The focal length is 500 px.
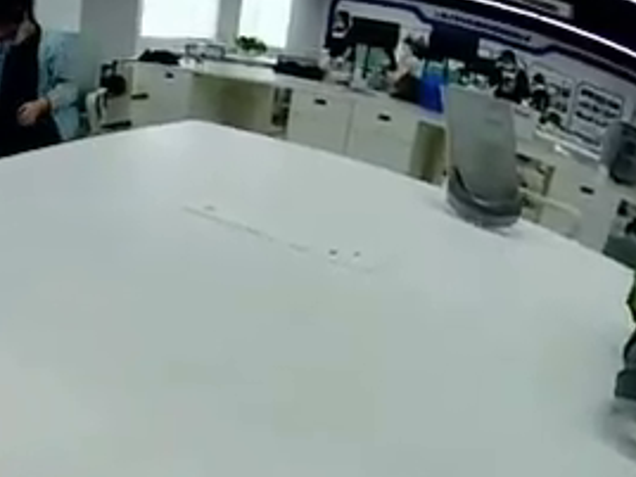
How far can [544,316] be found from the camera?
2.086 feet

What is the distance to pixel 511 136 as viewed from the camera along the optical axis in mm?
1736

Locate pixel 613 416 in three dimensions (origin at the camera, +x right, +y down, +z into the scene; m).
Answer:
(0.332, 0.170, 0.451)

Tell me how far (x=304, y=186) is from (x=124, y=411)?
0.66 m

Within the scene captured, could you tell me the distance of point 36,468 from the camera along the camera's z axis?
0.845 feet

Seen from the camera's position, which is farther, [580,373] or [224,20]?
[224,20]

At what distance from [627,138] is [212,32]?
4.36 m

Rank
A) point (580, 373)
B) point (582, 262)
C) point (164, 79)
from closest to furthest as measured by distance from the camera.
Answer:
point (580, 373) → point (582, 262) → point (164, 79)

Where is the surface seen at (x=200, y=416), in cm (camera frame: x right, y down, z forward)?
(-8.5, 13.0, 34.2)

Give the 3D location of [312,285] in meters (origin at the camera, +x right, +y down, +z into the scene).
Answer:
(-0.007, 0.054, 0.570)

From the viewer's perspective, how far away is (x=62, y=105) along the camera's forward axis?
2.06 metres

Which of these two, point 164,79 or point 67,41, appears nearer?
point 67,41

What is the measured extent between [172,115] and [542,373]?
10.575 ft

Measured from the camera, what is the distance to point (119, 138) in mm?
1097

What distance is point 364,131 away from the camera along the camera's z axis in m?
2.78

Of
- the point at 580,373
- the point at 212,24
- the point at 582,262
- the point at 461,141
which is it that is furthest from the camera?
the point at 212,24

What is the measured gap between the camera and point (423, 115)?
9.051 ft

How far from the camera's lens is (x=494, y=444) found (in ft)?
1.23

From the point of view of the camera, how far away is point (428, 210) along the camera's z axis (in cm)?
96.2

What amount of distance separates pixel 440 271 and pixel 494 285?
8.4 centimetres

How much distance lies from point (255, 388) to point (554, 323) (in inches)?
17.51

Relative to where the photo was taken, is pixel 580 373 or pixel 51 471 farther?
pixel 580 373

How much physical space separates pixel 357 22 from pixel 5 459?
559.1 centimetres
